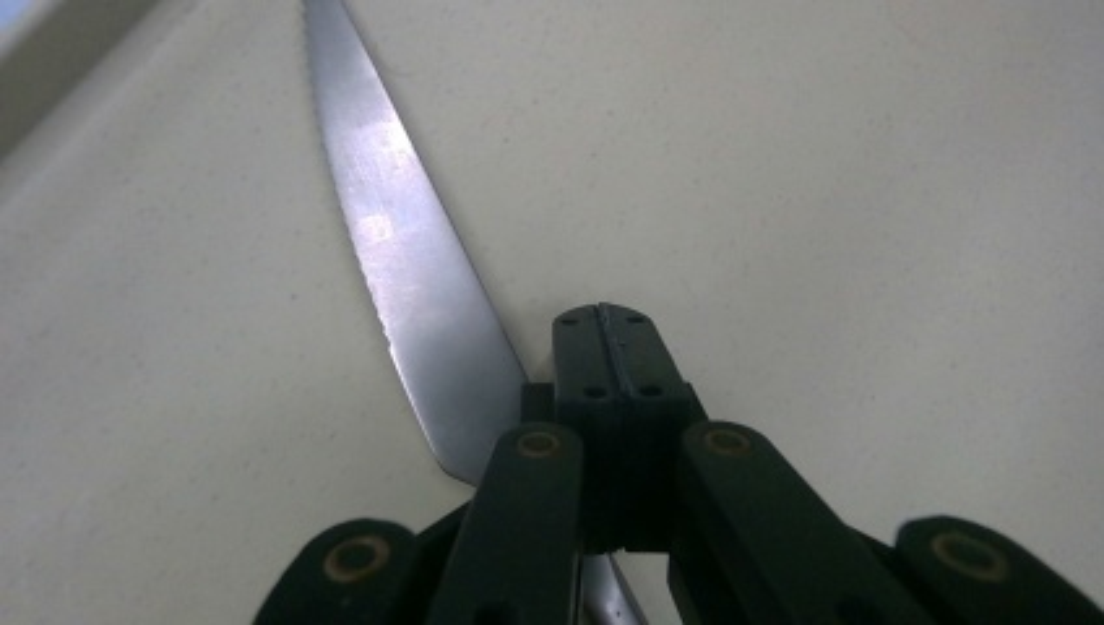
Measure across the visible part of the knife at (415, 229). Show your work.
Actual span ≈ 1.9 cm
Opposite edges: (360, 255), (446, 216)
Span in the image = √((446 − 360)² + (255 − 216)²) = 94 px
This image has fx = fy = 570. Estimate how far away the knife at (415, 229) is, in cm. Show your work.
Depth = focal length × actual span ÷ span in the image = 570 × 1.9 ÷ 94 = 11.5 cm
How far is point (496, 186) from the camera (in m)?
0.118
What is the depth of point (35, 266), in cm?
10.2
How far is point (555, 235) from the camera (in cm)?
12.0
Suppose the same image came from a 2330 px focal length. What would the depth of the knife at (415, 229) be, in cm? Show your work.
Depth = focal length × actual span ÷ span in the image = 2330 × 1.9 ÷ 94 = 47.1 cm
